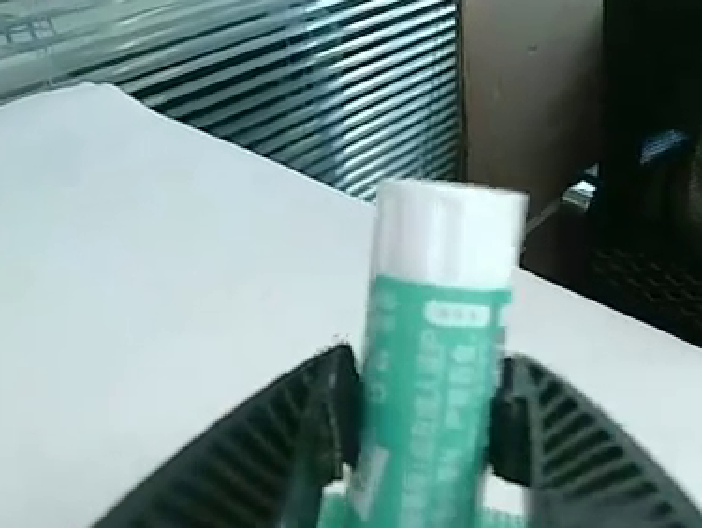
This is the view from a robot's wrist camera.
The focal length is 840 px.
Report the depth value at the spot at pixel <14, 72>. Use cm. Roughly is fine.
Close to 85 cm.

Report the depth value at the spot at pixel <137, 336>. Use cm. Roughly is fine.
Close to 51 cm.

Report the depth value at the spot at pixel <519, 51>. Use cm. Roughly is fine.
Close to 140 cm.

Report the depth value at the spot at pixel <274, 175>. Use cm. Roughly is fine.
Close to 68 cm.

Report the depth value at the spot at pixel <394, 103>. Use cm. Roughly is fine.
Close to 134 cm.

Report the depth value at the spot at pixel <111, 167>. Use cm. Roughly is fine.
Close to 68 cm.

